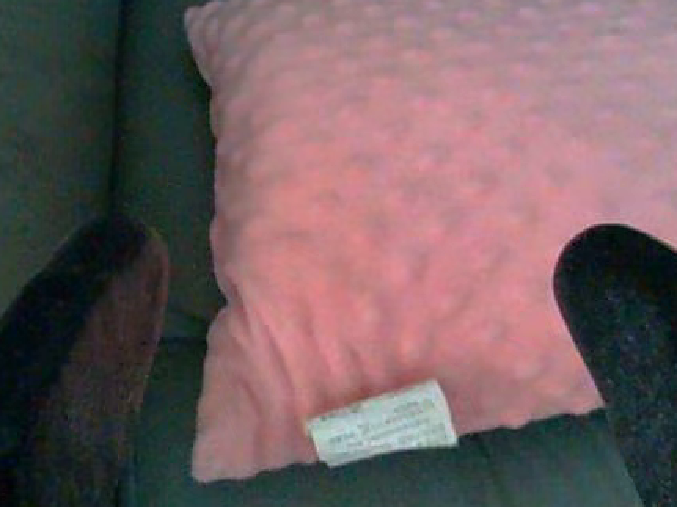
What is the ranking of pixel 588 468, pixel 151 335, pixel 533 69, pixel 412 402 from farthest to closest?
pixel 588 468, pixel 533 69, pixel 412 402, pixel 151 335

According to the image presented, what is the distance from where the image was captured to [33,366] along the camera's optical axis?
6.5 centimetres

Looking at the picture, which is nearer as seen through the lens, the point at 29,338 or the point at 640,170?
the point at 29,338

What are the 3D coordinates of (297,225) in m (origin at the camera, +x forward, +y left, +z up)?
(0.221, 0.014, 0.010)

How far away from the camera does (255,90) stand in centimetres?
26.0

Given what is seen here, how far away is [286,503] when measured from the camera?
0.25 meters

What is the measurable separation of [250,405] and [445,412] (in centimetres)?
6.4

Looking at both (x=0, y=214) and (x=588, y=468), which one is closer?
(x=0, y=214)

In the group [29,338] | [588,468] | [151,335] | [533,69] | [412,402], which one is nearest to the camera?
[29,338]

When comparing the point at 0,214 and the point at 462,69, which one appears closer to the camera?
the point at 0,214

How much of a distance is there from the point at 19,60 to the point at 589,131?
0.686 ft

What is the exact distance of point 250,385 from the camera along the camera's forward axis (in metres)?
0.21

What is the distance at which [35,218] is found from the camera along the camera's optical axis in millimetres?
221

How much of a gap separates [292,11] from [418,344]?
0.16m

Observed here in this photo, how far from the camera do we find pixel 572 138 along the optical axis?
223 millimetres

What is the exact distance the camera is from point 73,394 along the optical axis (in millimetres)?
68

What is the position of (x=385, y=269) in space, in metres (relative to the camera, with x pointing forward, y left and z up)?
(0.210, -0.016, -0.005)

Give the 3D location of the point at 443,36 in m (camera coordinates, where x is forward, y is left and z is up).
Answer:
(0.252, -0.043, 0.087)

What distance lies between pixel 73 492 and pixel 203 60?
273 millimetres

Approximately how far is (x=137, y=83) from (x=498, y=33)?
19.0 centimetres

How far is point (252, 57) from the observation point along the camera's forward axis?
0.27 meters

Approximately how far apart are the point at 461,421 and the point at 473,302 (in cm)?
4.0

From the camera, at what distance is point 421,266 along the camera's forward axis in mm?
210
